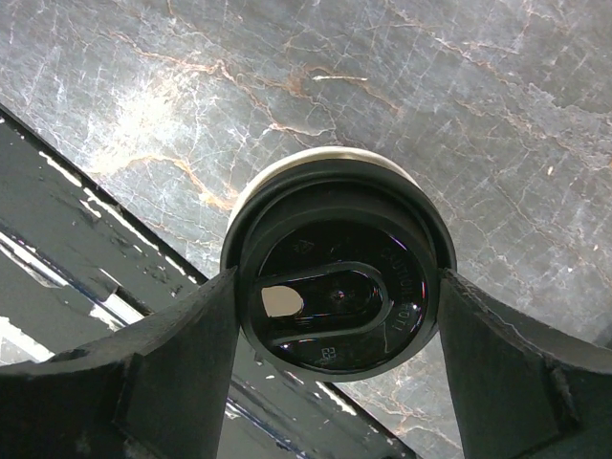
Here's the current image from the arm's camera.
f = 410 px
Could you estimate how far point 252,428 is from the camera? No need to be exact. Tell me briefly.
Looks like 333mm.
depth check: point 536,398 vs point 316,102, which is farther
Answer in a sentence.
Point 316,102 is the more distant one.
In terms of depth, which comes first from the camera: point 481,349 or point 200,114? Tell me briefly.
Point 481,349.
From this vantage point, how far off is point 441,210? No need to be exact. Tell me briefly.
Roughly 280mm from the viewpoint.
I want to know how far point 433,222 is from the camera. No need to be exact. Tell me briefly.
Close to 140mm.
Please give distance of point 316,102 from point 200,114. No need to be exact. Tell me briefly.
73mm or so.
